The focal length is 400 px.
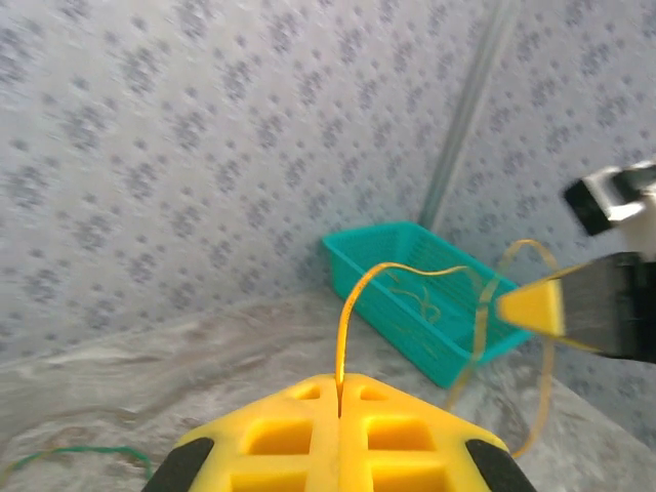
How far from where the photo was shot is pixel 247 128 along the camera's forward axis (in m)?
0.550

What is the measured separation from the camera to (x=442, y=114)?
2.601 ft

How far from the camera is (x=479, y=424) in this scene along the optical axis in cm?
56.5

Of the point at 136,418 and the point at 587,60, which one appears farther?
the point at 587,60

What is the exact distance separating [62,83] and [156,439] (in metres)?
0.392

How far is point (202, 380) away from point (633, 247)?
1.618 feet

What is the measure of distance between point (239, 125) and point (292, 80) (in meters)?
0.099

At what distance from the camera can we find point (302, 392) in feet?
0.267

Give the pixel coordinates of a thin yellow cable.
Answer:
(354, 297)

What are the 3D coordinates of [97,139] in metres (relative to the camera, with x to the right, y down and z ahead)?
(-0.262, -0.119, 0.444)

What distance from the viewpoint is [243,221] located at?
62.4 centimetres

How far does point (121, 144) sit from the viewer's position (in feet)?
1.512

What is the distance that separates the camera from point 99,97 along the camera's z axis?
42.6 cm

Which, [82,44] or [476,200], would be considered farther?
[476,200]

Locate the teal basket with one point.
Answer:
(410, 308)

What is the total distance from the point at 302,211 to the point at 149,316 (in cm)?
29.3

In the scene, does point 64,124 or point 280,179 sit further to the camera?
point 280,179

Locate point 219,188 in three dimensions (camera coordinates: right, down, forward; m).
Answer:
(-0.160, -0.083, 0.569)

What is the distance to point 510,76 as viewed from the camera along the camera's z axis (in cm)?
73.7
